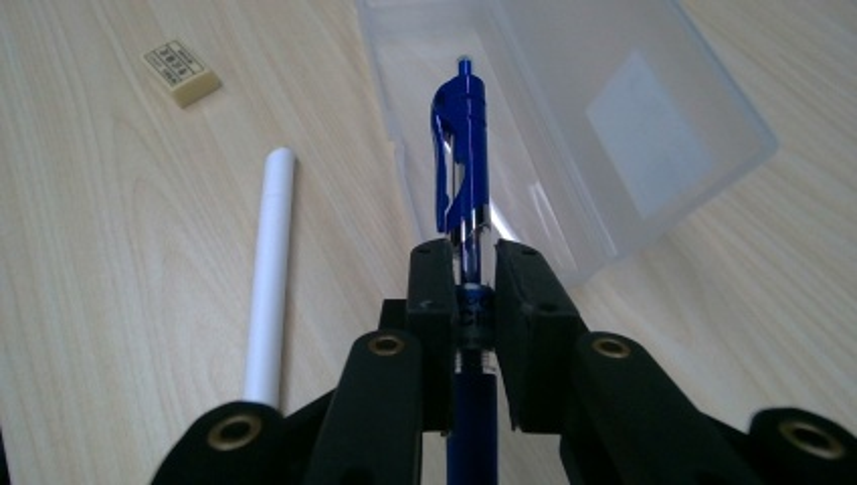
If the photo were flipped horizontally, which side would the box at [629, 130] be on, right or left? left
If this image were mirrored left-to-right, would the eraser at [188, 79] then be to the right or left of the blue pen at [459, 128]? right
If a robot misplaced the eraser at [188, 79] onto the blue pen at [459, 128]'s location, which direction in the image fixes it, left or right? left
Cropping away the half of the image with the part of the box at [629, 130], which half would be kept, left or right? left
